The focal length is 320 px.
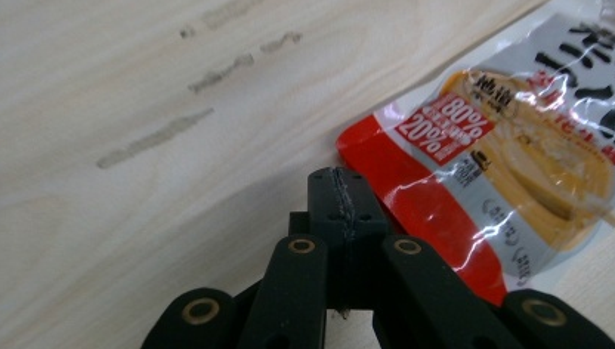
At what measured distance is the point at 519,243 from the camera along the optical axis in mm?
122

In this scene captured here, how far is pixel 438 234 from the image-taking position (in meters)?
0.119

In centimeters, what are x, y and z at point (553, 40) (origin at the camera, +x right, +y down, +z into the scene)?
(11.2, -6.1, 14.5)

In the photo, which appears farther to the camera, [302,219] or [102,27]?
[102,27]

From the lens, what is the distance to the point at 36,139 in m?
0.121

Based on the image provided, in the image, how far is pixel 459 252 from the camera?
0.386 ft

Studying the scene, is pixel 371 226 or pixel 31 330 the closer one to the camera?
pixel 371 226

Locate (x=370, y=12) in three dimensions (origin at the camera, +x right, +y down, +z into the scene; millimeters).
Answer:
(28, -71, 141)

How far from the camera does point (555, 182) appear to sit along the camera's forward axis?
0.127m

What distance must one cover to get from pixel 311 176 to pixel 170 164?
0.060 m

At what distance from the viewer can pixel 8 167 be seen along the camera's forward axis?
11.9 centimetres

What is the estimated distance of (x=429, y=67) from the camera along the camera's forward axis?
0.453 ft

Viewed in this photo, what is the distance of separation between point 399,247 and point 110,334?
4.15 inches

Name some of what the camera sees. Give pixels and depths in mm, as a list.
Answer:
- orange-and-red pouch (503,175): 126 mm

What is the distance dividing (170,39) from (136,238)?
0.082 metres

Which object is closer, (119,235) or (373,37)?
(119,235)

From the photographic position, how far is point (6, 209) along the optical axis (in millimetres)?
116

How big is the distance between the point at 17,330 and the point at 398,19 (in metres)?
0.188
